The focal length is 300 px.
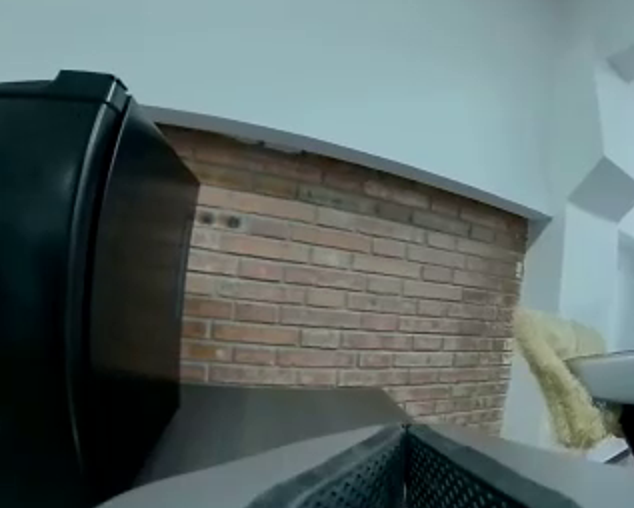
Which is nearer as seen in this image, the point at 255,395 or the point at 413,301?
the point at 255,395

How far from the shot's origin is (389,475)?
0.272 feet

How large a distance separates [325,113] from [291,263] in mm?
417

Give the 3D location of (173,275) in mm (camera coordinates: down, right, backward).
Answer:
(35, -259, -544)

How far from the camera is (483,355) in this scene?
0.970 meters

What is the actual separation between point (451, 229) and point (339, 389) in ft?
2.139

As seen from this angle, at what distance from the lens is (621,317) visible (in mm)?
968

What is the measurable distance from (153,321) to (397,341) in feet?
2.311

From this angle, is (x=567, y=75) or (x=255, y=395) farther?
(x=567, y=75)

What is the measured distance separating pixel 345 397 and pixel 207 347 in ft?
1.326

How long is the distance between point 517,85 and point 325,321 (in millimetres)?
1131

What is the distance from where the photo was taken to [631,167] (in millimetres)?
746

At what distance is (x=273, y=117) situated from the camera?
0.746m

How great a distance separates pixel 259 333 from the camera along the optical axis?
84.8 cm

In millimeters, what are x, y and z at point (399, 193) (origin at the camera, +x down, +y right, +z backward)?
(-202, 259, -947)

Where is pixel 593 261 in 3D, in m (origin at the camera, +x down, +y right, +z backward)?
(0.012, 1.073, -0.870)

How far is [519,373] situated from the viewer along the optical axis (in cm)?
94.3

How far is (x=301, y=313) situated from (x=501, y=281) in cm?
75.9

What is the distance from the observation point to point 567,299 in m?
0.833

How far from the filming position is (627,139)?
0.754m

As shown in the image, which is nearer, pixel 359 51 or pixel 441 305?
pixel 359 51
